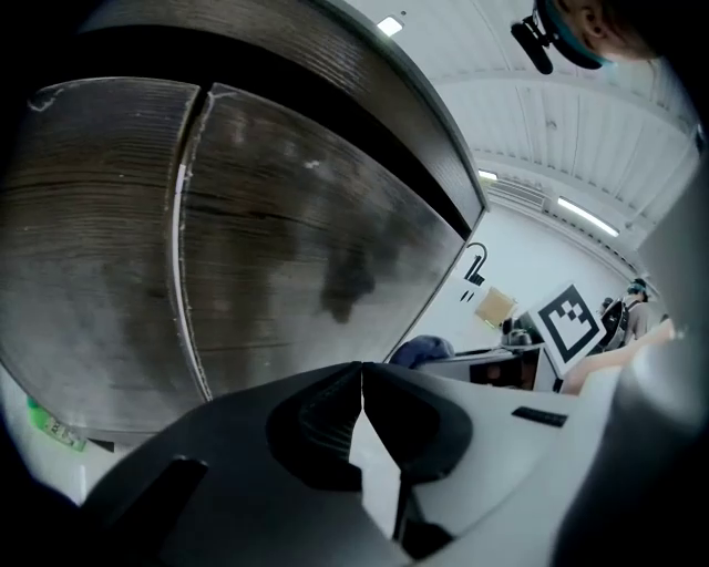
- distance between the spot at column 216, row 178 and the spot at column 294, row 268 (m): 0.082
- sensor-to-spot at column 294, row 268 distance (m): 0.130
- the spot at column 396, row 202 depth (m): 0.147
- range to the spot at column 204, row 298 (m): 0.099
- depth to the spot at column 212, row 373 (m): 0.135
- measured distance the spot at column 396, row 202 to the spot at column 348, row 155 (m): 0.064
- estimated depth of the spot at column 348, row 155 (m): 0.101
